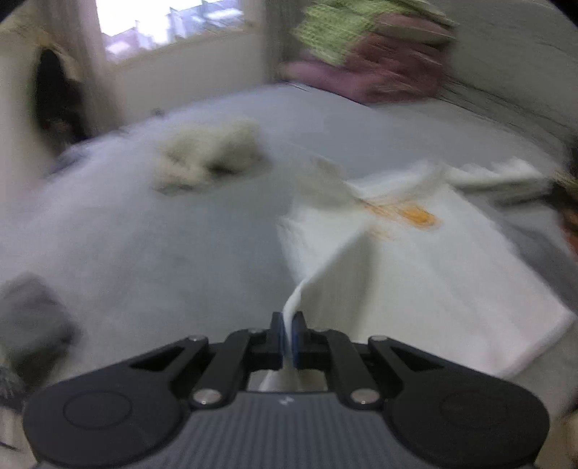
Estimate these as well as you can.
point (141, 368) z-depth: 7.2 centimetres
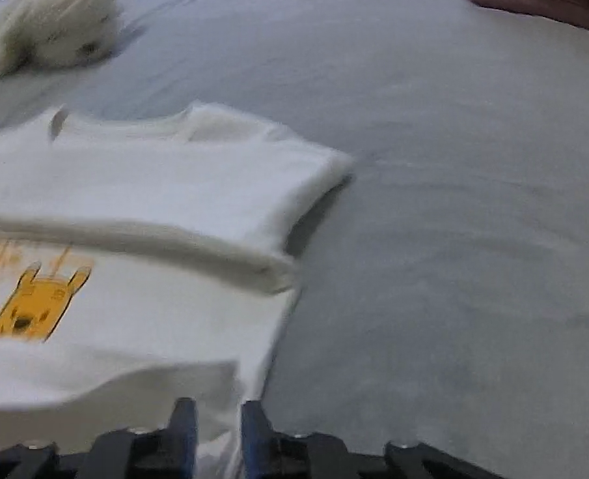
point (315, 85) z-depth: 43.2 centimetres
